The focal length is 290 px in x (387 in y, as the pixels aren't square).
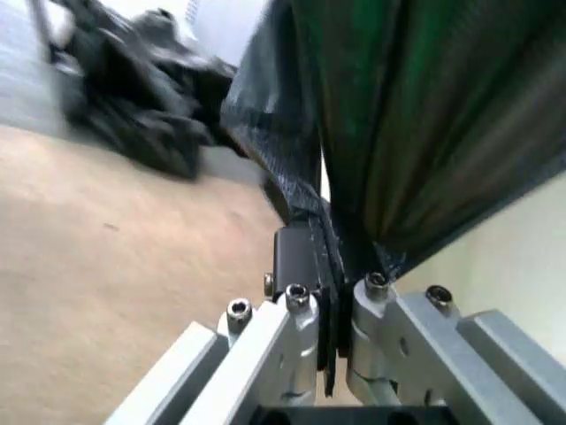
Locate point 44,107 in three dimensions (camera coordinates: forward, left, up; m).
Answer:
(0.546, 0.456, 0.157)

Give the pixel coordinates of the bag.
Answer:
[283,150]

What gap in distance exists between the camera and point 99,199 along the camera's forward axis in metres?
0.462

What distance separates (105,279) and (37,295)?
0.237ft

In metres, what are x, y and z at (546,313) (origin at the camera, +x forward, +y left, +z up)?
(0.334, -0.318, -0.087)

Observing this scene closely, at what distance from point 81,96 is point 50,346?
1.405 ft

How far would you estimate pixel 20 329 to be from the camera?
29.0 cm

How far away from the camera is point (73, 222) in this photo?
1.344 ft

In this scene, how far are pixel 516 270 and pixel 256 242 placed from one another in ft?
1.453

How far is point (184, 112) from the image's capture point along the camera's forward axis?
0.653 m

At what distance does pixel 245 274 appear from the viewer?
542mm

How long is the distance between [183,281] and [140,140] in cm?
26.8

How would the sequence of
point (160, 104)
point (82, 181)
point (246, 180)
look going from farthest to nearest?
point (246, 180) > point (160, 104) > point (82, 181)

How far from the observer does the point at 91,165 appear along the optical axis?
0.506 meters

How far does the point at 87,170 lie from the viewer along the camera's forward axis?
49.2 centimetres

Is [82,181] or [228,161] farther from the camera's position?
[228,161]

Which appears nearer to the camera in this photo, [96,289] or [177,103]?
[96,289]

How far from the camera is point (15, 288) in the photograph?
12.34 inches
